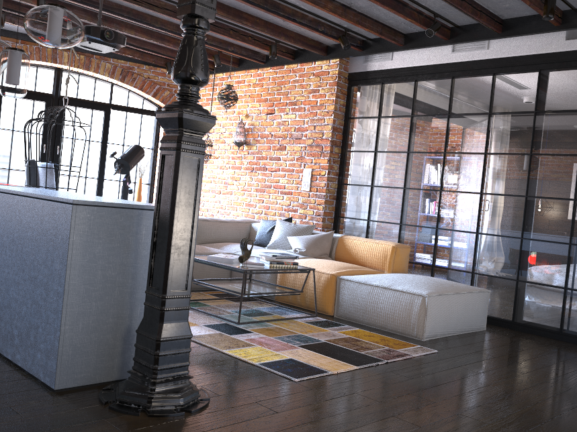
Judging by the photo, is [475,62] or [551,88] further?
[475,62]

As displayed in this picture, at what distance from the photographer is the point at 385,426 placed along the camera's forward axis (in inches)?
102

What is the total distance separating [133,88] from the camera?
331 inches

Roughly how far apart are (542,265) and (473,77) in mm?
1886

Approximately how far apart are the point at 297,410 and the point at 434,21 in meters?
3.86

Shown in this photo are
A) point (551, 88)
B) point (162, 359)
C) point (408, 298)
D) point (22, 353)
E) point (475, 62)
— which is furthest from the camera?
point (475, 62)

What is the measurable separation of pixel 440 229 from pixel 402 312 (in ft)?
5.13

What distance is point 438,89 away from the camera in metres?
5.93

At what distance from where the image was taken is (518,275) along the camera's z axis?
5251 mm

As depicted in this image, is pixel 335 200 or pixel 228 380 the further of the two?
pixel 335 200

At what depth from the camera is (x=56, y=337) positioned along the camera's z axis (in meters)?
2.60

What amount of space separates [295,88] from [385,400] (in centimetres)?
482

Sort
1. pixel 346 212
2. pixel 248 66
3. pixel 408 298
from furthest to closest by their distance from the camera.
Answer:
1. pixel 248 66
2. pixel 346 212
3. pixel 408 298

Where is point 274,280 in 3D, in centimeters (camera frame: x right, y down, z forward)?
(-13, 59, 549)

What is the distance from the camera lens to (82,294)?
2640 millimetres

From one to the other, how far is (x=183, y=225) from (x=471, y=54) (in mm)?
4093

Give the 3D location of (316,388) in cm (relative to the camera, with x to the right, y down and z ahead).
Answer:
(14, 87, 303)

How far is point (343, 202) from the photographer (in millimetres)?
6716

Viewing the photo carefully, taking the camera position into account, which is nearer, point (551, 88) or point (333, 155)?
point (551, 88)

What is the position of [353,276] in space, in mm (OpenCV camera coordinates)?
(551, 508, 5030)

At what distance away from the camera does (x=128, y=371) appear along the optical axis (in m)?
2.65

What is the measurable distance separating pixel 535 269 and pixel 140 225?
3711 millimetres

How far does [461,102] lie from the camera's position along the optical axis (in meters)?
5.74
